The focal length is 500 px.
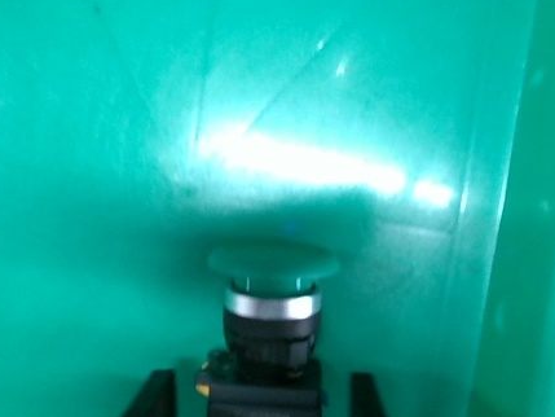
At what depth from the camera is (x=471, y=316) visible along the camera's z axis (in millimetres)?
166

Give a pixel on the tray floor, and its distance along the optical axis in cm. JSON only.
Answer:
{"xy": [75, 99], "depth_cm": 17.5}

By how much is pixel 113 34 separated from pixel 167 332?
104 millimetres

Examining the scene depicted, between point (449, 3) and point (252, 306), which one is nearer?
point (252, 306)

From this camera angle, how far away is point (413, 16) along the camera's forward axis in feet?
0.547

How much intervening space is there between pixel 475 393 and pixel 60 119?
16.9 centimetres

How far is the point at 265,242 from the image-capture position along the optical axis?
17.1 cm

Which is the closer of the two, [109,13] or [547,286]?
[547,286]

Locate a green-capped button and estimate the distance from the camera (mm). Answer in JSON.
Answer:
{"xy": [269, 293], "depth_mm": 145}

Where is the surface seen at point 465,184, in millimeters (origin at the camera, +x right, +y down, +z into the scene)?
(63, -8, 166)

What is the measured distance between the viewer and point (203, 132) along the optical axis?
0.564 ft

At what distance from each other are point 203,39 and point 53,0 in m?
0.054

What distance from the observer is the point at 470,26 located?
0.542 ft

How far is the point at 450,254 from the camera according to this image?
166 mm

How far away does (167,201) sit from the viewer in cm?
17.3

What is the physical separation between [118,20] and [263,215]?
83 mm

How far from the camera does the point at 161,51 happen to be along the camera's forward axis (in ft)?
0.566

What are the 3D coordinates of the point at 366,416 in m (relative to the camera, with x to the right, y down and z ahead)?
(0.024, 0.055, 0.129)
